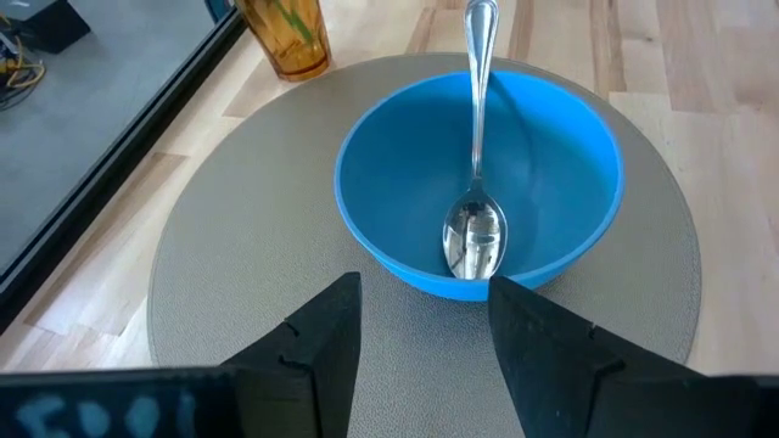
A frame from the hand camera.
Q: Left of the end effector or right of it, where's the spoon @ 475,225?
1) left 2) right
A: 2
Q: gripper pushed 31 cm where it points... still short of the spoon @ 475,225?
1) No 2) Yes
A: 1
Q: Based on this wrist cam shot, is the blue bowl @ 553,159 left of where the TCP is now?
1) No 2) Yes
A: 1
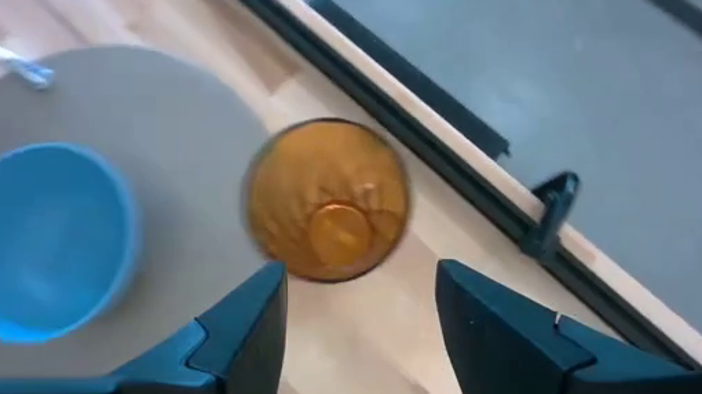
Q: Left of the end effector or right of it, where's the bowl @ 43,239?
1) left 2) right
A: 1
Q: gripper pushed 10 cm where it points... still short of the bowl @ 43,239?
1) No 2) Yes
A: 2
